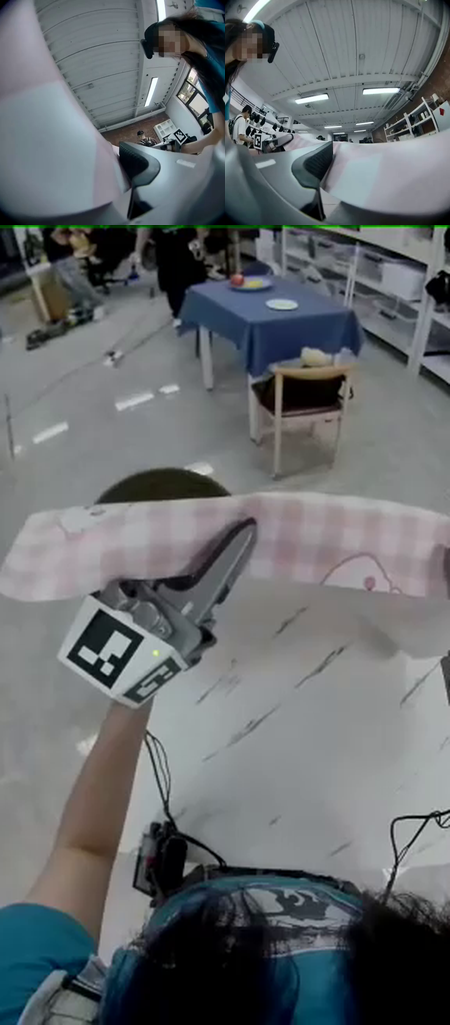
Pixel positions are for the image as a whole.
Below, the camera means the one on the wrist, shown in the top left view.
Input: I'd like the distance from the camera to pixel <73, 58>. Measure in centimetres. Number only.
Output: 99
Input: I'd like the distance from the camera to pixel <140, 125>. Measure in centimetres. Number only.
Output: 316
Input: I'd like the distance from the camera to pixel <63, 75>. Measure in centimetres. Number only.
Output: 119
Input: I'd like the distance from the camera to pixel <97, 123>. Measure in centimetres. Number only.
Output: 309
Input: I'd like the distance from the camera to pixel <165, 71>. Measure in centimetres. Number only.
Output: 168
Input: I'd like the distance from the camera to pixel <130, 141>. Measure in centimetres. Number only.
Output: 283
